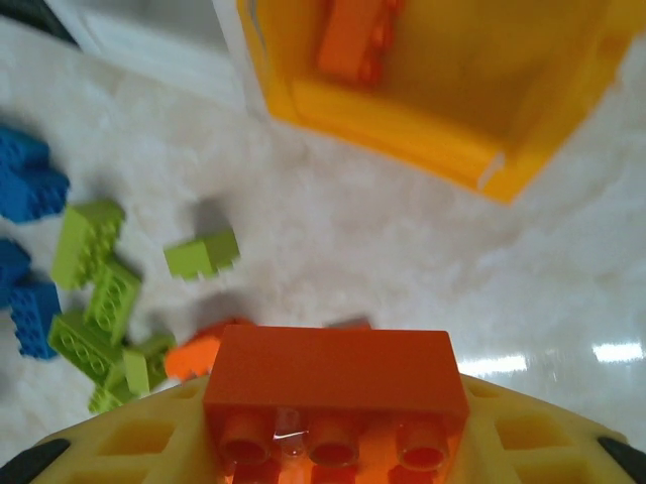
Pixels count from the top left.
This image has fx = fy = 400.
1. With two side-by-side cameras at this spot, which would have the smaller pixel offset between views: the green brick @ [91, 229] or the orange lego @ [359, 405]?
the green brick
2. To tow the orange-yellow bin @ [490, 81] closer to the centre of the photo, which side of it should the rope be tied to, left or right?
left
3. If a fog effect that thickens with distance were added to this image, which of the orange lego @ [359, 405] or the green brick @ [91, 229] would look more washed out?
the green brick
4. A bar sliding in from the right side of the image would reach which one last, the orange lego @ [359, 405] or the green brick @ [91, 229]?
the green brick
5. In the camera's image, would moving the orange lego @ [359, 405] straight to the right head it toward the green brick @ [91, 229]?
no
